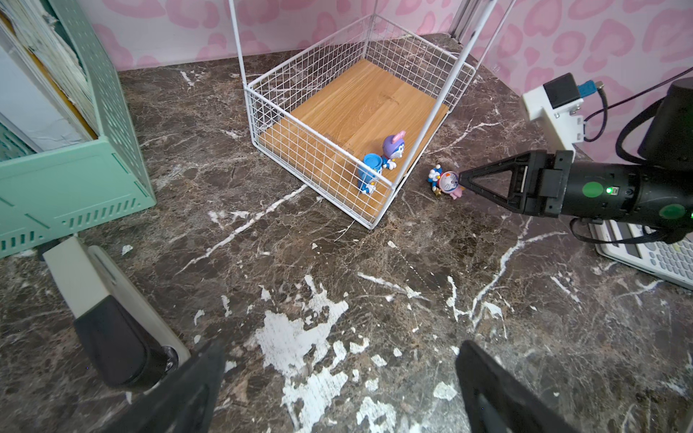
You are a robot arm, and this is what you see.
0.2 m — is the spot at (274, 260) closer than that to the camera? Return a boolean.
false
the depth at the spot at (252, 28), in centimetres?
Looks like 44.5 cm.
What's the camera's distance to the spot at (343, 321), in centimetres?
24.6 cm from the camera.
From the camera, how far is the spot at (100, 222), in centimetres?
Around 24.9 cm.
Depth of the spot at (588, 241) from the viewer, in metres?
It's 0.340 m away.
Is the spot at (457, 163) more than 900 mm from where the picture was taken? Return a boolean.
false
